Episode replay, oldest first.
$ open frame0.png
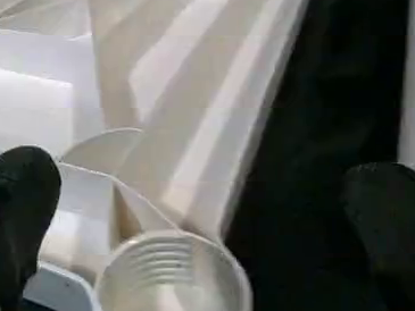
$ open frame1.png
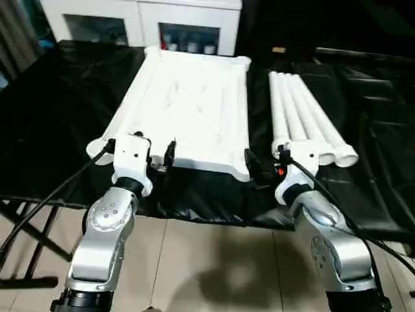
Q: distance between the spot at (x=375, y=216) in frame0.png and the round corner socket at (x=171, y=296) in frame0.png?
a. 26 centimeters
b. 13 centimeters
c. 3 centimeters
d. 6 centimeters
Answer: b
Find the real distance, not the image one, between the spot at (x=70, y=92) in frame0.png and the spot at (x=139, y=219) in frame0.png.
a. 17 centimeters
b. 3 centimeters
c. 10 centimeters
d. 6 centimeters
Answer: a
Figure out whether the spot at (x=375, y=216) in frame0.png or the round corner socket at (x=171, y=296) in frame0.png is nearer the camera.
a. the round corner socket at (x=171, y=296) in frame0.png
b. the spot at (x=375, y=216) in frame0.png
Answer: b
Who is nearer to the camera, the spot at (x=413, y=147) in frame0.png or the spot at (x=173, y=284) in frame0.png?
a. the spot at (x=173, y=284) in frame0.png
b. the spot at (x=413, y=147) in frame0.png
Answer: a
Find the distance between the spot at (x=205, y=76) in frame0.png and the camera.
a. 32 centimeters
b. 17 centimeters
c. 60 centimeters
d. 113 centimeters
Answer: a
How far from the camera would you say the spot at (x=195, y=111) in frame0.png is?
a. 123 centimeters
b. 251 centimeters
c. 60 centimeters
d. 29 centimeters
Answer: d
